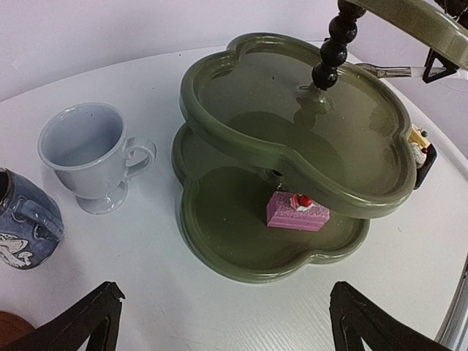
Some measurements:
how far sideways is the small blue jug from the tool tip
Tell me briefly.
Probably 18.1 cm left.
The gripper should point straight at the white cup. How far must it move in each in-plane direction? Tell me briefly.
Approximately 15.6 cm left and 0.6 cm up.
Operator question: is the cherry-topped pink slice on the right of the gripper?
yes
Along the gripper's forward direction, how far do the fingertips have left to the small blue jug? Tell me briefly.
6.9 cm ahead.
Would moving the gripper 25 cm in its pointing direction leave it still before the cherry-topped pink slice?
no
